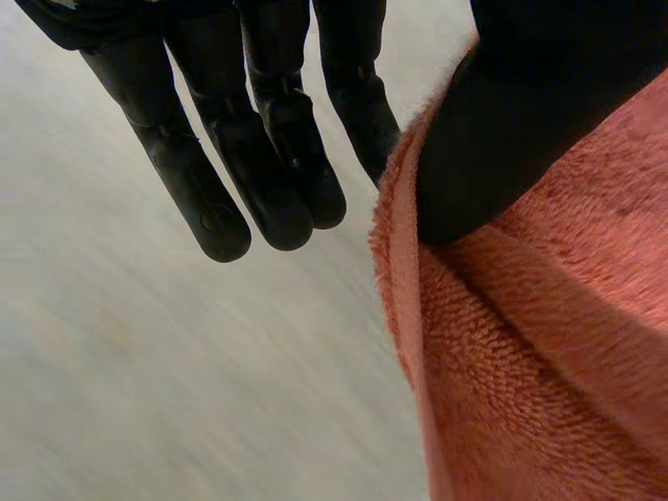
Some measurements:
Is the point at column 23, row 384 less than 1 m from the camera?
yes
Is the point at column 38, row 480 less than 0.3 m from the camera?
no
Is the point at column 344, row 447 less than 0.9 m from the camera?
yes
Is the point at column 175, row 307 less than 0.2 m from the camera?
no
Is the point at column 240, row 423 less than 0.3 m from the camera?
no
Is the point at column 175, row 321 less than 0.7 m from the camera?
yes
